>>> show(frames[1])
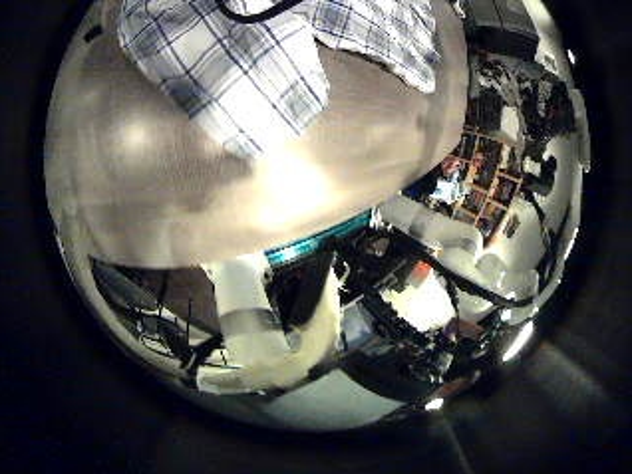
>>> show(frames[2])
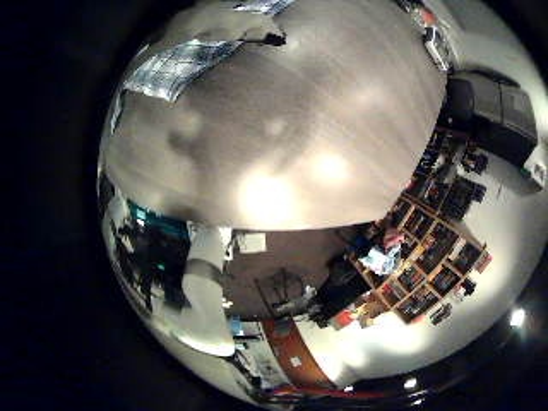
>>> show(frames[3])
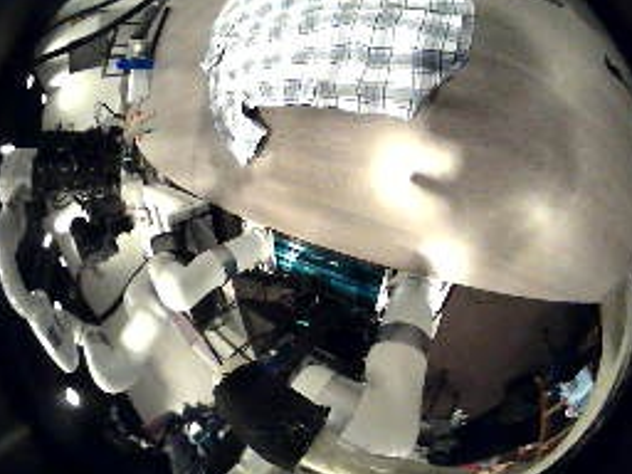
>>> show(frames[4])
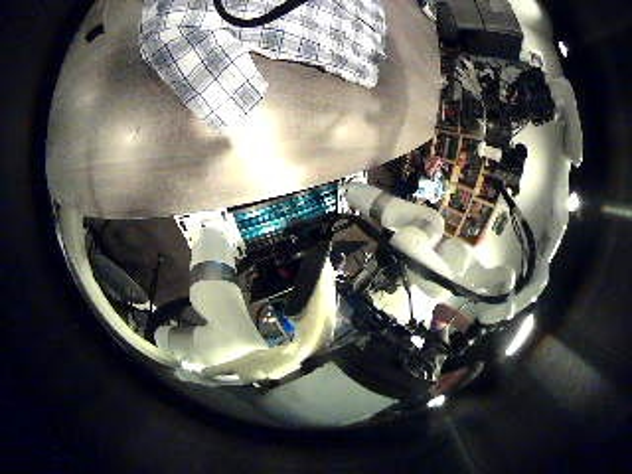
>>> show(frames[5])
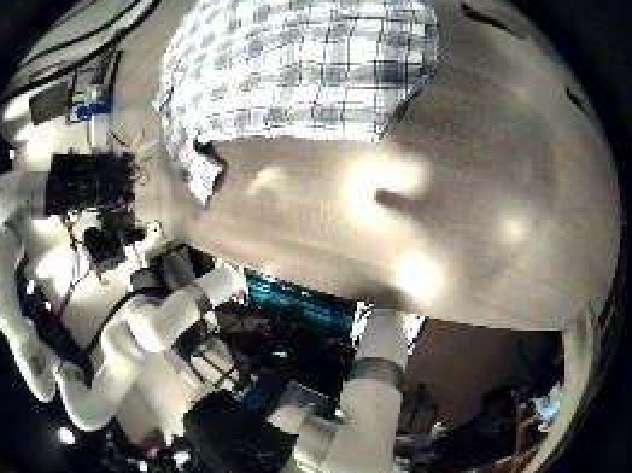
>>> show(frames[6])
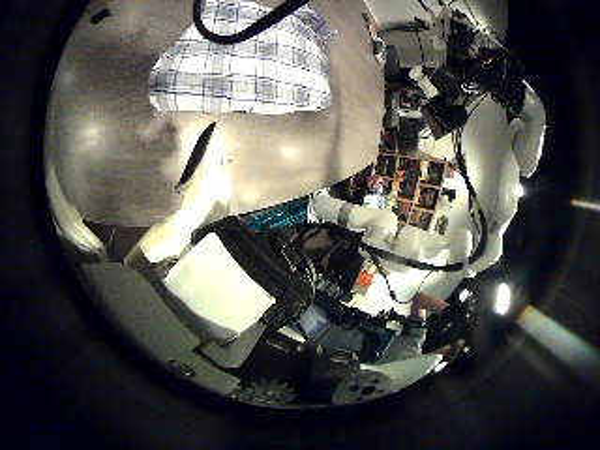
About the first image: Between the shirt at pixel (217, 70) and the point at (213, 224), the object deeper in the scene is the point at (213, 224).
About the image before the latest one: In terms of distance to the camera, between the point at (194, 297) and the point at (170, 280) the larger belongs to the point at (170, 280).
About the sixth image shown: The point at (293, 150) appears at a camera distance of 32.6 centimeters.
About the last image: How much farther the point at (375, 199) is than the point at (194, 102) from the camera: 136.5 centimeters.
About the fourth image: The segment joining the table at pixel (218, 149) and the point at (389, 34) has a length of 52.4 centimeters.
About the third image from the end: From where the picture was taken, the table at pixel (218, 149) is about 20.0 centimeters away.
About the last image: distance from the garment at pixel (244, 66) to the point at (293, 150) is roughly 20.4 centimeters
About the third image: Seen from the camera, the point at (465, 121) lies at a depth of 15.8 centimeters.
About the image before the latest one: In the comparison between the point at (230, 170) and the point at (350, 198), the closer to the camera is the point at (350, 198).
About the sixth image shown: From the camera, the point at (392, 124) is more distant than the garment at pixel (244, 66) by 207.7 centimeters.
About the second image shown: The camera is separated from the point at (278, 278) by 152.5 centimeters.
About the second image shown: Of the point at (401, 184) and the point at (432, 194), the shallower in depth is the point at (401, 184).
